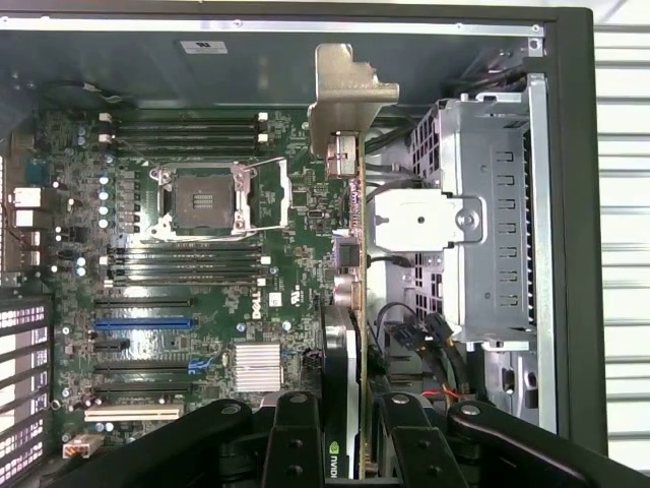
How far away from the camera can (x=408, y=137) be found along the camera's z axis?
409 mm

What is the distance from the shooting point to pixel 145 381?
37.7 centimetres

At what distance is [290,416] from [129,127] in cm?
37.2

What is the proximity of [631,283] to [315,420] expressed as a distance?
1.436 ft

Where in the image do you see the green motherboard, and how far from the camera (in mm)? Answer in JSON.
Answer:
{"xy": [202, 202], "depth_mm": 384}

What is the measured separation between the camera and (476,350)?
310mm

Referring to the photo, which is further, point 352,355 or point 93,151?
point 93,151

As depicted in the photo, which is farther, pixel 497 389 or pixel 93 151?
pixel 93 151

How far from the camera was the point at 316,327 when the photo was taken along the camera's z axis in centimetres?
38.6

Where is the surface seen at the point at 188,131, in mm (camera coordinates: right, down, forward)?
(-131, -113, 386)

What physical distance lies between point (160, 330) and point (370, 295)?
0.205m

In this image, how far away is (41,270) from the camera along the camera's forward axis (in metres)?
0.371

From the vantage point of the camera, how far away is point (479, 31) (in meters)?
0.254

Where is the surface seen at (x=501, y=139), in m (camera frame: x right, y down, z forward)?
(0.140, -0.086, 0.314)

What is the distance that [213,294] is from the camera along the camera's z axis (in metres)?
0.383

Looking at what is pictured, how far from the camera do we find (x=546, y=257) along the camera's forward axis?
24.5 cm

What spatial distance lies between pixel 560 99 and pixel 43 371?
18.56 inches

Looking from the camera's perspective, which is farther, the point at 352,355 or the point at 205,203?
the point at 205,203
